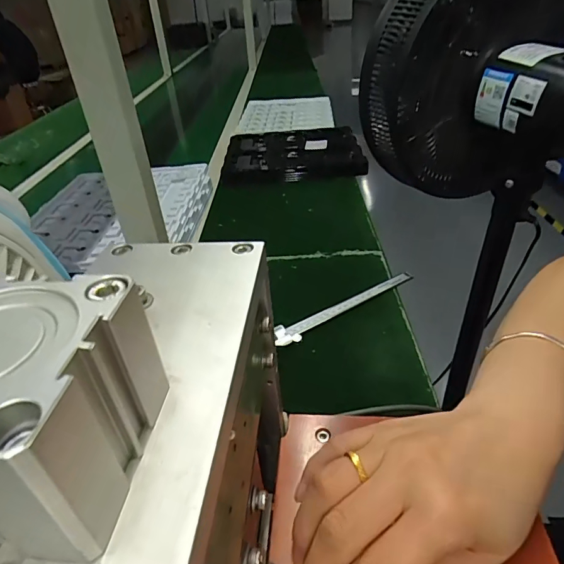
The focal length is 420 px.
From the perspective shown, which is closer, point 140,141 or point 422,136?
point 140,141

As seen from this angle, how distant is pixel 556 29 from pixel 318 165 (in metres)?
0.469

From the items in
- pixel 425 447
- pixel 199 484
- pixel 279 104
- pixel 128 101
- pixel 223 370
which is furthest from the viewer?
pixel 279 104

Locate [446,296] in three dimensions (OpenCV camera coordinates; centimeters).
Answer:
(33.1, 3.0, 84.3)

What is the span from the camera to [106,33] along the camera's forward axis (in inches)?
15.42

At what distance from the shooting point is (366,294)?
548 mm

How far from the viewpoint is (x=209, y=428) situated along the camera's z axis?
0.117 meters

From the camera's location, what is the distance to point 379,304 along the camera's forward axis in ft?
1.763

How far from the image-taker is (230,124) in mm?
1889

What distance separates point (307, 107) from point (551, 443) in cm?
131.2

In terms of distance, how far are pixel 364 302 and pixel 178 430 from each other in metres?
0.444

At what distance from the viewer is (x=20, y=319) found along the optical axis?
9.9 centimetres

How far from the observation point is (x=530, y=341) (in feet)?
0.876

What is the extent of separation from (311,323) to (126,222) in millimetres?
248

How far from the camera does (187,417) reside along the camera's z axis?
12.1 cm

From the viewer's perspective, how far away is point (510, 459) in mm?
194

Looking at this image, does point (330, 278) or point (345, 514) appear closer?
point (345, 514)

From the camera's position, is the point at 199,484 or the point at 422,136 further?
the point at 422,136

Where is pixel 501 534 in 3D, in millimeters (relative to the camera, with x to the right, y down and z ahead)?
(94, 108, 178)

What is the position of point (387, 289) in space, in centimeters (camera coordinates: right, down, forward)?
(14.0, 1.0, 55.8)

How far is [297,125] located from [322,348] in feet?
2.994

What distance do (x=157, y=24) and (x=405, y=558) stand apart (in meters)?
2.543

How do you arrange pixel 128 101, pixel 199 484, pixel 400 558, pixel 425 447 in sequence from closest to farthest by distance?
pixel 199 484 → pixel 400 558 → pixel 425 447 → pixel 128 101
